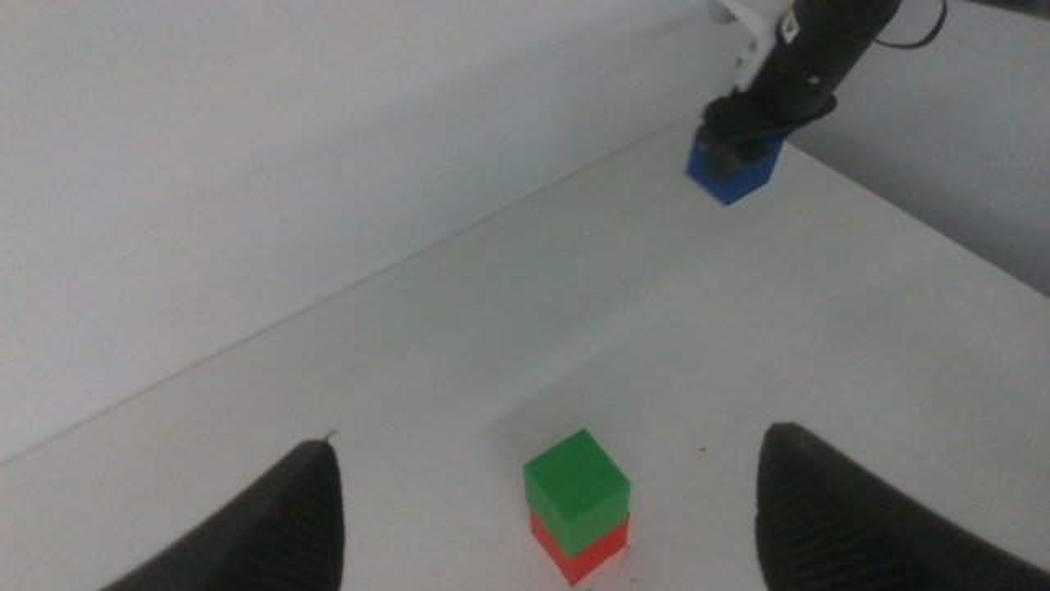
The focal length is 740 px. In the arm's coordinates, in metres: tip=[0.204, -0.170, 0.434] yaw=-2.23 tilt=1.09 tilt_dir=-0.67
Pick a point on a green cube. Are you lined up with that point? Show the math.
Green cube: at (578, 486)
Where the gripper would land if it went straight down: below the picture
Gap right in the picture ≈ 0.029 m
Gap up in the picture ≈ 0.168 m
Picture right, in the arm's axes = (cos(yaw), sin(yaw)) = (cos(-2.23), sin(-2.23)) = (-0.612, -0.790)
Picture up, in the arm's axes = (-sin(yaw), cos(yaw)) = (0.790, -0.612)
Move = gap right · picture right + gap up · picture up = 0.029 · (-0.612, -0.790) + 0.168 · (0.790, -0.612) = (0.115, -0.126) m
Target = tip + move = (0.204, -0.170) + (0.115, -0.126) = (0.319, -0.296) m
Length of the move = √(0.115² + (-0.126)²) = 0.171 m
Lined up (within 0.02 m)? 0.171 ≥ 0.02, so no
